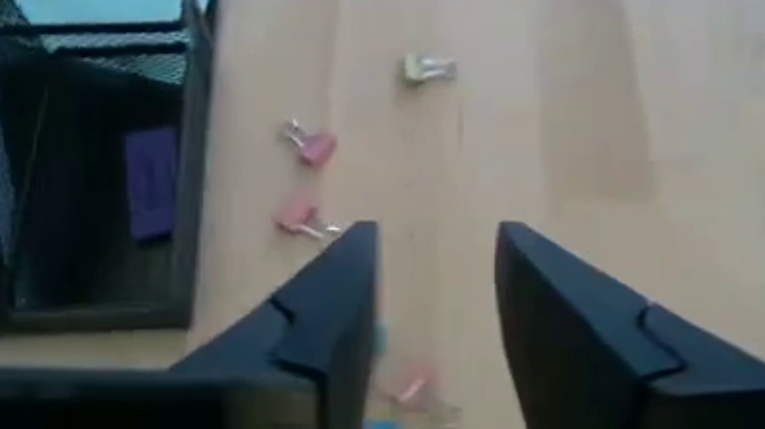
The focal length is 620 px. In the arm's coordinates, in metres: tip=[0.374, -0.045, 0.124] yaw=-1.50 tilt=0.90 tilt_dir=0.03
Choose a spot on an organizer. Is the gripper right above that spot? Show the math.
Organizer: pixel (46, 121)
Going straight down, the gripper lands at: (386, 391)
Offset right in the picture ≈ -0.133 m
Offset up in the picture ≈ 0.090 m
Picture right, in the arm's axes = (cos(yaw), sin(yaw)) = (cos(-1.50), sin(-1.50)) = (0.071, -0.997)
Picture up, in the arm's axes = (-sin(yaw), cos(yaw)) = (0.997, 0.071)
Move = offset right * picture right + offset up * picture up = -0.133 * (0.071, -0.997) + 0.090 * (0.997, 0.071) = (0.080, 0.139) m
New position = tip + move = (0.374, -0.045) + (0.080, 0.139) = (0.454, 0.094) m
Length of the move = sqrt(0.080^2 + 0.139^2) = 0.160 m
Lined up (within 0.02 m)? 0.160 >= 0.02, so no
